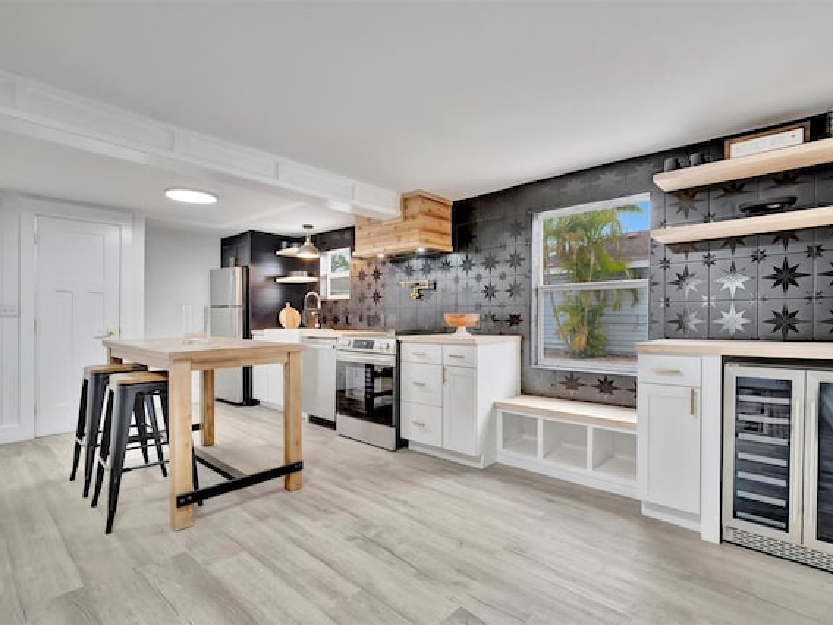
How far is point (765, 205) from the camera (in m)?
2.414
